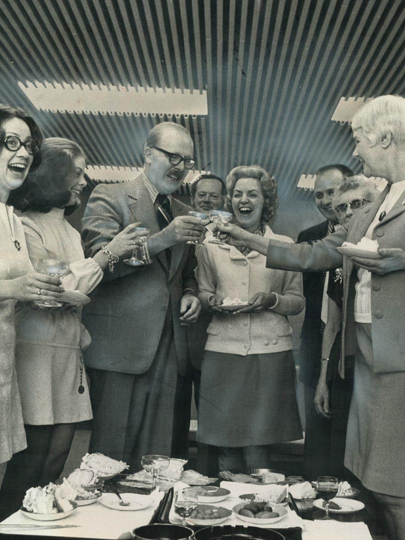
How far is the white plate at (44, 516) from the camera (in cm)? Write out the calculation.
Endpoints: (20, 512), (75, 513)
True size ≈ 14.4 cm
Size in pixels = √((75 - 20)² + (513 - 512)²) = 55 px
Focal length ≈ 600 px
Distance from the camera = focal length × true size / size in pixels = 600 × 14.4 / 55 = 157.1 cm
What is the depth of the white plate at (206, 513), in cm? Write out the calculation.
Endpoints: (190, 514), (230, 516)
True size ≈ 10.8 cm
Size in pixels = √((230 - 190)² + (516 - 514)²) = 40 px
Distance from the camera = focal length × true size / size in pixels = 600 × 10.8 / 40 = 162.0 cm
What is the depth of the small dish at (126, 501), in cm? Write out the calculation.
Endpoints: (98, 501), (153, 502)
True size ≈ 16.5 cm
Size in pixels = √((153 - 98)² + (502 - 501)²) = 55 px
Distance from the camera = focal length × true size / size in pixels = 600 × 16.5 / 55 = 180.0 cm
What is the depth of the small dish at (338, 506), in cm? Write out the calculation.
Endpoints: (313, 505), (364, 505)
True size ≈ 16.1 cm
Size in pixels = 364 - 313 = 51 px
Distance from the camera = focal length × true size / size in pixels = 600 × 16.1 / 51 = 189.4 cm
